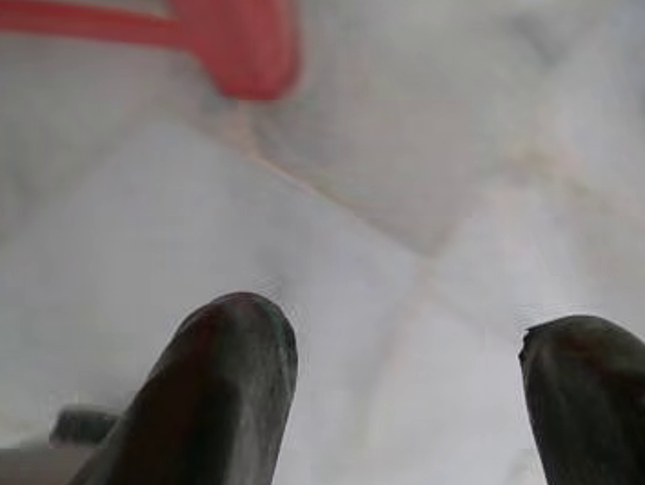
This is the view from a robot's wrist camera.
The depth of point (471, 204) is 25.1in.
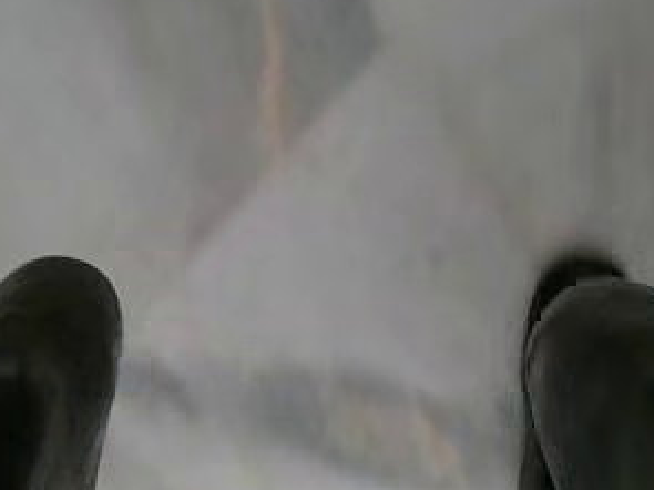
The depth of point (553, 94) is 25.1in.
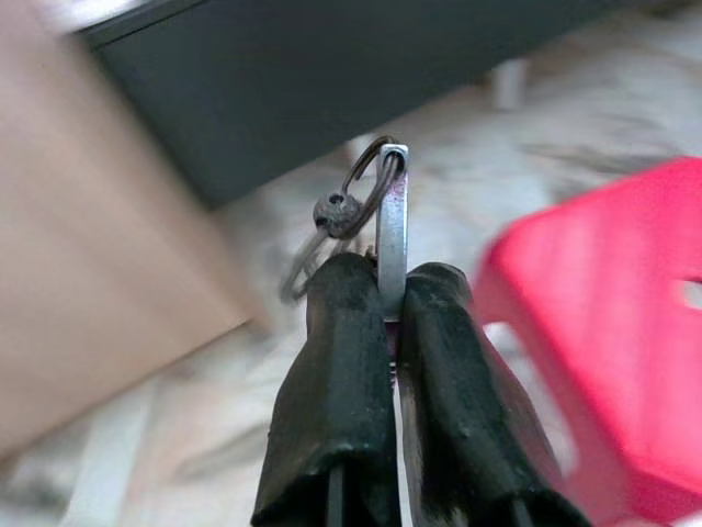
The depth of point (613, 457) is 13.0in.
